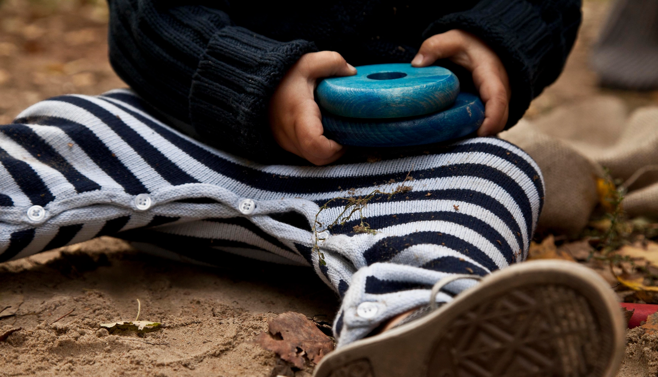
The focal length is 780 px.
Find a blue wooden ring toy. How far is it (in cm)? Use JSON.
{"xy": [408, 127], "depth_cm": 42.5}
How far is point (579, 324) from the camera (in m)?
0.32
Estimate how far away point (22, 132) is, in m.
0.45
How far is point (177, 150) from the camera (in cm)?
47.0
